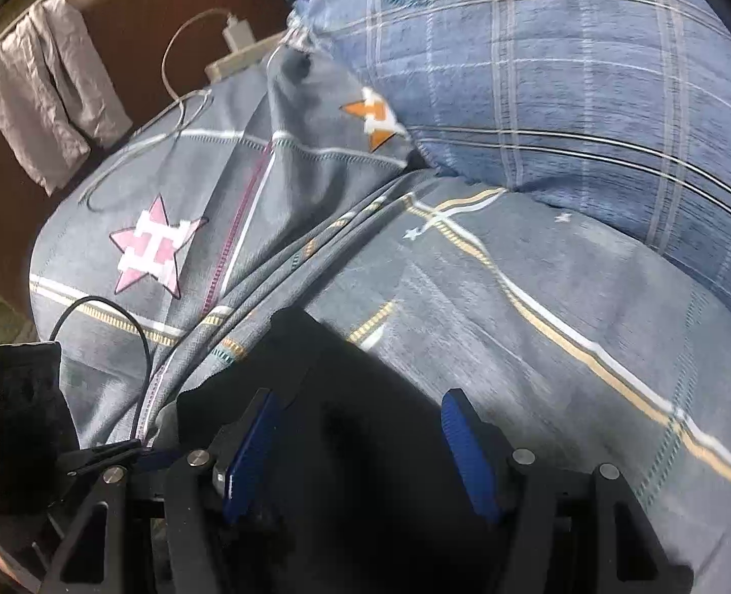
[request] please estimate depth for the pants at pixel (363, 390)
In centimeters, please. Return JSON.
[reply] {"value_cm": 15.9}
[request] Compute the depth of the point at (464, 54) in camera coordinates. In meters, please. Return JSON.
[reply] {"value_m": 0.222}
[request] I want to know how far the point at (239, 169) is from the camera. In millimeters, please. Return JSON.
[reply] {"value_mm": 275}
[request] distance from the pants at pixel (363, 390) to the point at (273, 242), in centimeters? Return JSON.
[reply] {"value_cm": 16.6}
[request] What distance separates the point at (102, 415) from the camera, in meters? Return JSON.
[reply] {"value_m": 0.200}
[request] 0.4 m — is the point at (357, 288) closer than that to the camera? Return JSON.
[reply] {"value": true}
